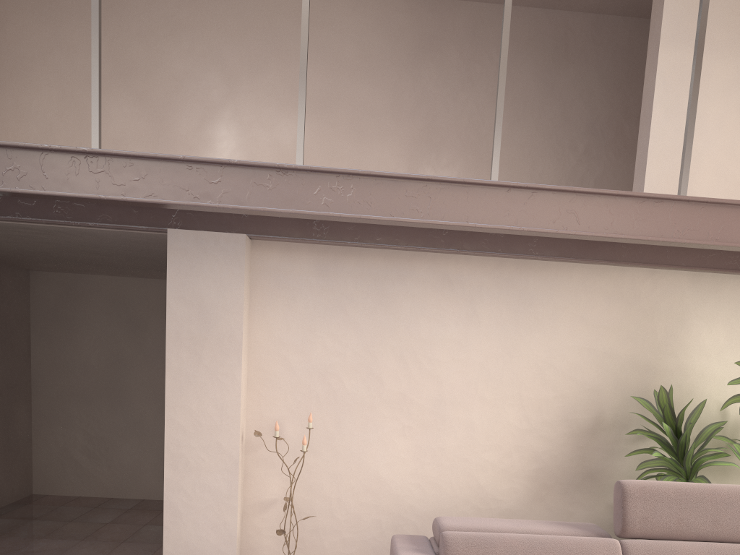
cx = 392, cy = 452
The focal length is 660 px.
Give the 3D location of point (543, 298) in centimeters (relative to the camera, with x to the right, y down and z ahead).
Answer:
(86, -87, 371)

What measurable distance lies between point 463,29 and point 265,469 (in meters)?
3.94

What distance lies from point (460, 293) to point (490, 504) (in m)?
1.23

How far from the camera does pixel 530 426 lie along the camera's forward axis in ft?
12.5

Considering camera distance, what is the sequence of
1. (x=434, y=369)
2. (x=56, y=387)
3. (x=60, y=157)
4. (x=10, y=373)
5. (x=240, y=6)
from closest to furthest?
(x=60, y=157)
(x=434, y=369)
(x=240, y=6)
(x=10, y=373)
(x=56, y=387)

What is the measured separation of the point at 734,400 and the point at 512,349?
1198mm

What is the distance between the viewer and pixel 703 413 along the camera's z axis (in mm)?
3851

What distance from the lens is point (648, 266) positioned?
367 centimetres

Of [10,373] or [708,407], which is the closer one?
[708,407]

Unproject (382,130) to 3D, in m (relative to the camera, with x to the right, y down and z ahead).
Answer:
(-0.08, -2.58, 5.25)

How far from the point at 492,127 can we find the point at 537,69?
1.86ft

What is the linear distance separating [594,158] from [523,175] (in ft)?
1.97

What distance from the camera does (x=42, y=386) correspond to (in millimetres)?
5950

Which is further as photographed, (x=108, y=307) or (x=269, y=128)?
(x=108, y=307)

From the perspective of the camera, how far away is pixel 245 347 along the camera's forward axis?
3560 mm

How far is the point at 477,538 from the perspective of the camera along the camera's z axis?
285cm

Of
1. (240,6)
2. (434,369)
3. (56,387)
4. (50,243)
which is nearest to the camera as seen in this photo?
(434,369)

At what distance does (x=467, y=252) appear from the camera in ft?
11.8

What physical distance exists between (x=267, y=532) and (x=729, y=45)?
3.79 metres

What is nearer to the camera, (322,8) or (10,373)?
(322,8)

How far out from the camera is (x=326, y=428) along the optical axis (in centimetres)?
374

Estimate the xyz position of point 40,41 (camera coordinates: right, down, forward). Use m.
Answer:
(-2.70, -3.15, 5.02)

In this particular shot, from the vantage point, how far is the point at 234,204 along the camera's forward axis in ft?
9.42
